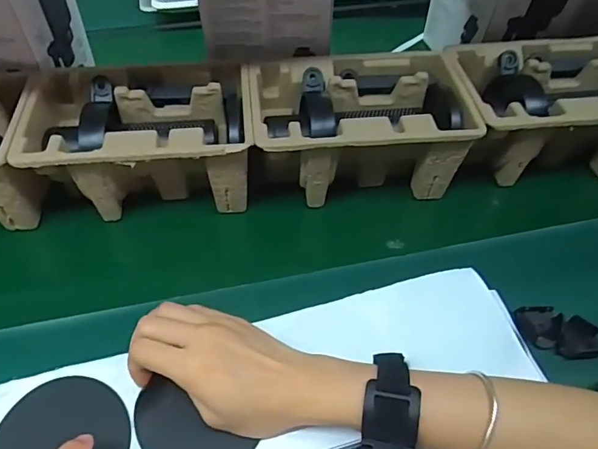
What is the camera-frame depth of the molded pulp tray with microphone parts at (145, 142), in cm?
51.1
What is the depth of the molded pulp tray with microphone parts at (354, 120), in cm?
52.8
